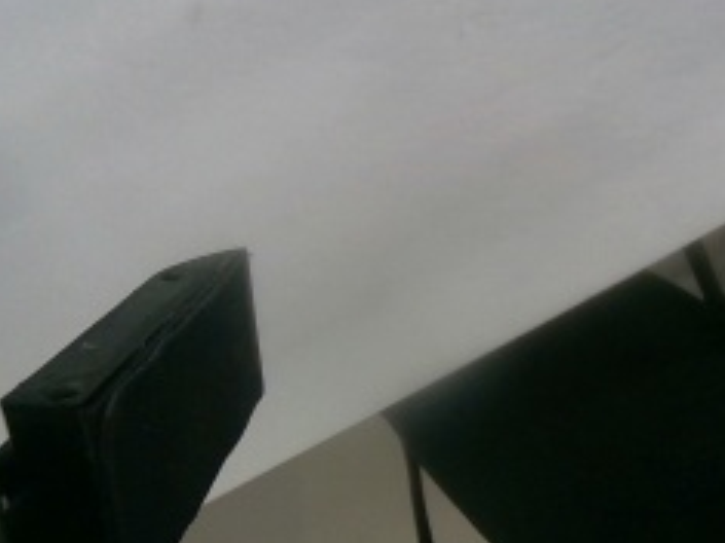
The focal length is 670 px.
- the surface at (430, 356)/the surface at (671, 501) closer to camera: the surface at (430, 356)
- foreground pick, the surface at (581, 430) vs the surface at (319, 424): the surface at (319, 424)
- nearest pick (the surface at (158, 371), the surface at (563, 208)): the surface at (158, 371)
